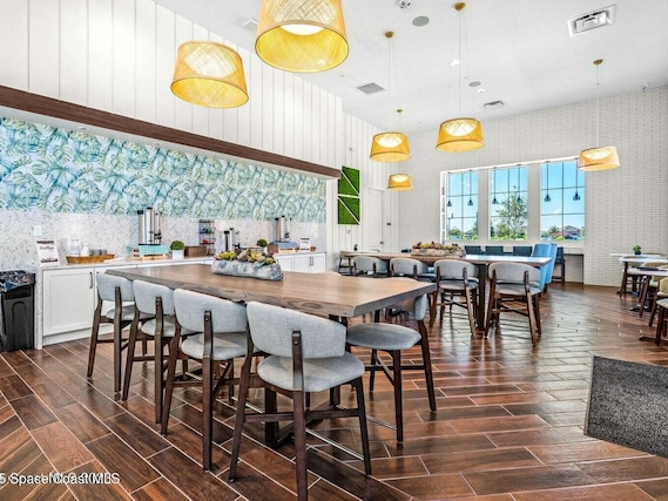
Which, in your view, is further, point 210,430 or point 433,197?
point 433,197

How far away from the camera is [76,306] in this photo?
428 centimetres

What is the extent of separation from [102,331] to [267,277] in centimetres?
312

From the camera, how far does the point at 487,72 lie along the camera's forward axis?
7.14m

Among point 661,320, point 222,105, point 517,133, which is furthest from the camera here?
point 517,133

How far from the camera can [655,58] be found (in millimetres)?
6663

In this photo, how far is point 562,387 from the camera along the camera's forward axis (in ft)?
9.76

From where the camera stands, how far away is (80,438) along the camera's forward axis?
223 centimetres

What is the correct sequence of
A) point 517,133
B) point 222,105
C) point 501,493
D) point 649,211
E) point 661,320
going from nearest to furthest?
point 501,493 → point 222,105 → point 661,320 → point 649,211 → point 517,133

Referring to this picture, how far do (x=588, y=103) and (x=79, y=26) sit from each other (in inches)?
394

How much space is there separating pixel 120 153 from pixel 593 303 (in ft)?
25.9

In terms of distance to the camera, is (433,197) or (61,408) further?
(433,197)

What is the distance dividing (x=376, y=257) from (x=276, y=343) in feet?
14.6

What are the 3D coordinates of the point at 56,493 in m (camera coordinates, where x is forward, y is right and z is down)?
(1.77, -1.28, 1.12)

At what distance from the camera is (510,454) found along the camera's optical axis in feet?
6.74

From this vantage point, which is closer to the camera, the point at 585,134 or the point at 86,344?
the point at 86,344

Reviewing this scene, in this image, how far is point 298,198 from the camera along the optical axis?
808 cm

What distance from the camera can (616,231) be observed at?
341 inches

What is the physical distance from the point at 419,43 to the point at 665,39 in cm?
394

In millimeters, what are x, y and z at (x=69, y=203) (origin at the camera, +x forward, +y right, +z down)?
(4661, -3215, -572)

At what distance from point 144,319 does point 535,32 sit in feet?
21.5

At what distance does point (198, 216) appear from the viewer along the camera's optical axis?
6.10 meters

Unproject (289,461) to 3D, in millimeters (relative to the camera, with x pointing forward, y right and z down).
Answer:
(2002, -234, 1112)
